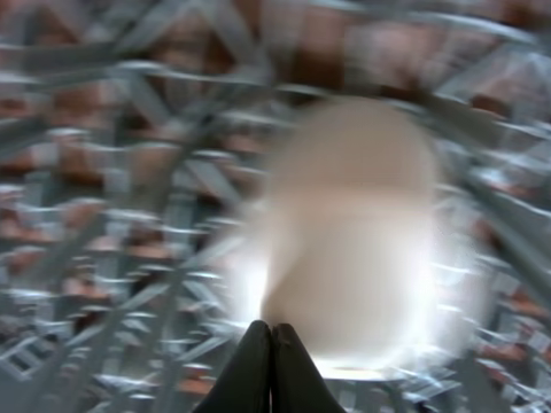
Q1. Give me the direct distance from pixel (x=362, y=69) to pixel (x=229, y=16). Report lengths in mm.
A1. about 65 mm

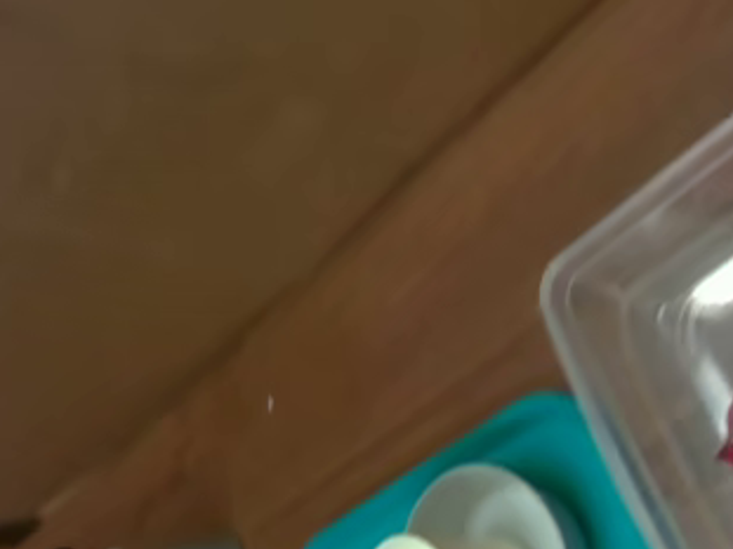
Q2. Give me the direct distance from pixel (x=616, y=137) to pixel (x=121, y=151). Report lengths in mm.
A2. about 302 mm

